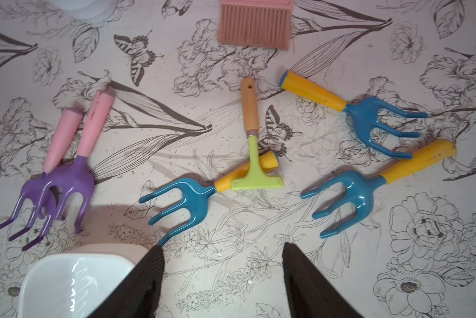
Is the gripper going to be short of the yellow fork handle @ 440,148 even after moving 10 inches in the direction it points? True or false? False
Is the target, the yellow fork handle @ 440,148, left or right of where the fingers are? Right
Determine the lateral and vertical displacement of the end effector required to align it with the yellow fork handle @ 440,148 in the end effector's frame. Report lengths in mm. 306 millimetres to the right, 27 millimetres down
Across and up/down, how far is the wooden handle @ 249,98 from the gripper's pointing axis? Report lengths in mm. 36 millimetres to the right, 29 millimetres up
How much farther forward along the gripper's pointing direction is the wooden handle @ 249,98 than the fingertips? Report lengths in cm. Approx. 22.0 centimetres
